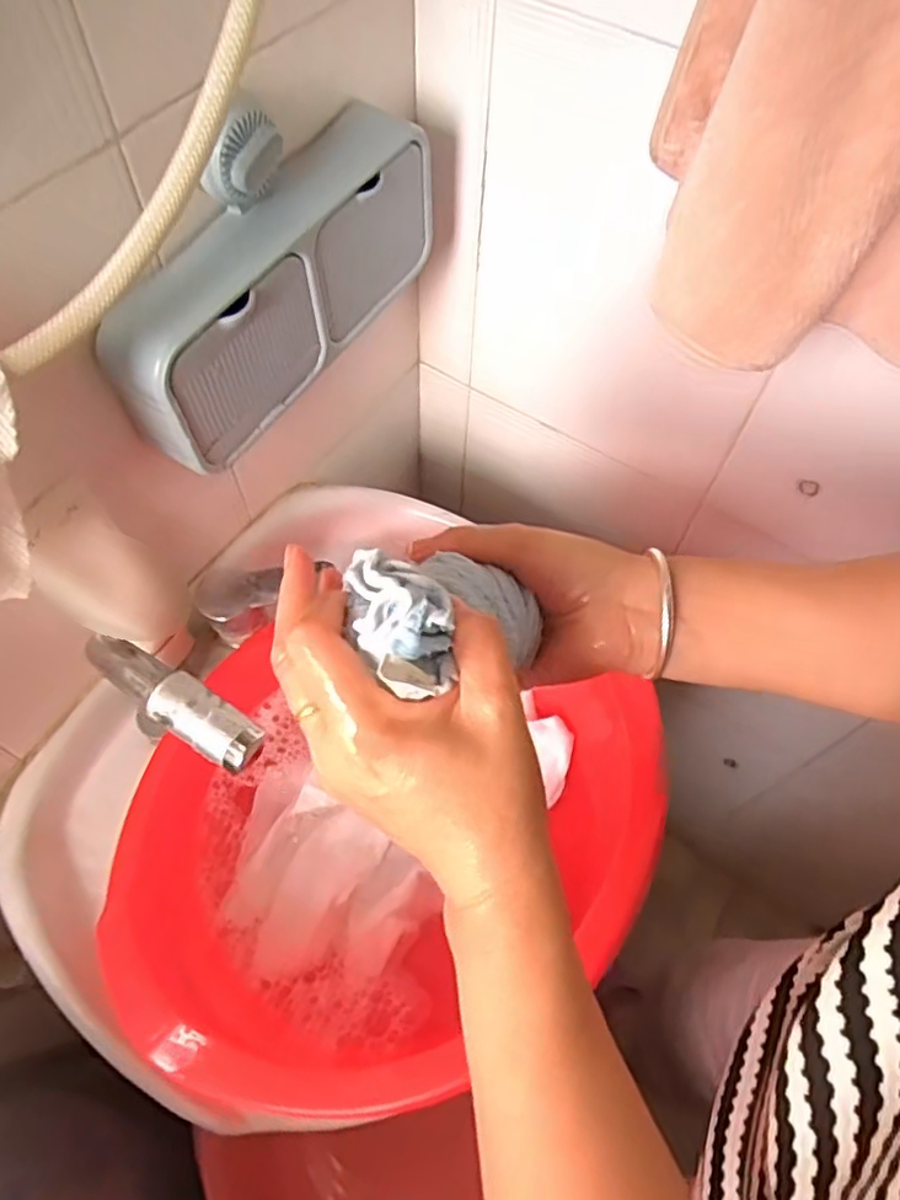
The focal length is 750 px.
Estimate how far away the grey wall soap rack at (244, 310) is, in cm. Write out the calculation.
Edge pixels: (424, 131), (134, 422)
Real size: about 25.7 cm
Size in the image = sqrt((424 - 134)^2 + (422 - 131)^2) = 411 px
Depth = focal length * real size / size in the image = 750 * 25.7 / 411 = 46.9 cm
